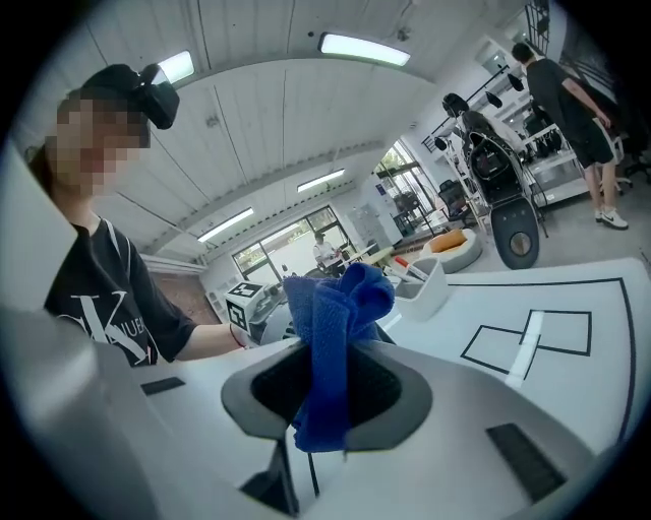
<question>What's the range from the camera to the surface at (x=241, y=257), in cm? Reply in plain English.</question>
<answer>Along the camera's viewing axis, the surface at (x=241, y=257) is 425.0 cm out.</answer>
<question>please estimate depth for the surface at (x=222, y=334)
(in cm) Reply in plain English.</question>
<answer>From the lens, the surface at (x=222, y=334) is about 27.7 cm away.</answer>
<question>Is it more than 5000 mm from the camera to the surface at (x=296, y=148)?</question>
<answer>no</answer>
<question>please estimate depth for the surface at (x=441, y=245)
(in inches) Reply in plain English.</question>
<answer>Along the camera's viewing axis, the surface at (x=441, y=245) is 79.2 in out.</answer>
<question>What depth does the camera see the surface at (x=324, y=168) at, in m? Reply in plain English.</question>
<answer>The depth of the surface at (x=324, y=168) is 3.231 m.</answer>
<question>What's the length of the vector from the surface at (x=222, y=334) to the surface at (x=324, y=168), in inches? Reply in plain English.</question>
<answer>The straight-line distance between the surface at (x=222, y=334) and the surface at (x=324, y=168) is 148.2 in.</answer>
